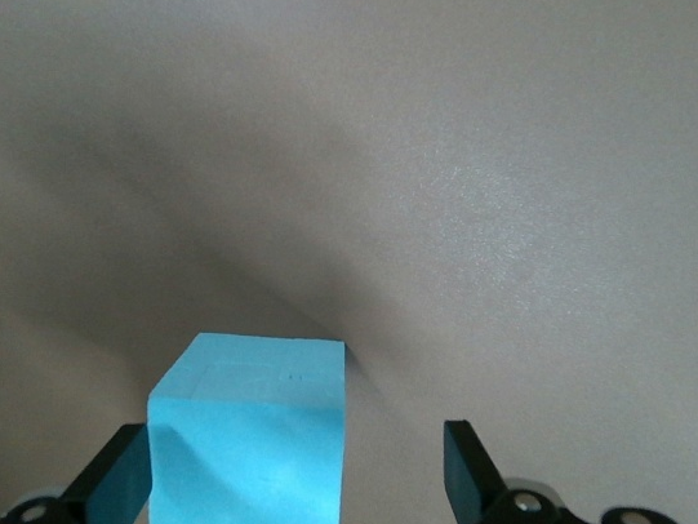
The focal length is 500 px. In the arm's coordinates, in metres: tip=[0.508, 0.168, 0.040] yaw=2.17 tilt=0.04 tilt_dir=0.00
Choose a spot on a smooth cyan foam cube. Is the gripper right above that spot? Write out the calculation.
Smooth cyan foam cube: pixel (248, 452)
Going straight down, the gripper lands at: (297, 427)
Error right in the image ≈ -0.014 m
Error up in the image ≈ -0.001 m
Image right, in the arm's axes = (cos(yaw), sin(yaw)) = (cos(2.17), sin(2.17)) = (-0.564, 0.826)
Image up, in the arm's axes = (-sin(yaw), cos(yaw)) = (-0.826, -0.564)
Move = error right × image right + error up × image up = -0.014 × (-0.564, 0.826) + (-0.001) × (-0.826, -0.564) = (0.009, -0.011) m
Goal = tip + move = (0.508, 0.168) + (0.009, -0.011) = (0.517, 0.157) m
Length of the move = √(0.009² + (-0.011)²) = 0.014 m
Lined up (within 0.02 m)? 0.014 < 0.02, so yes
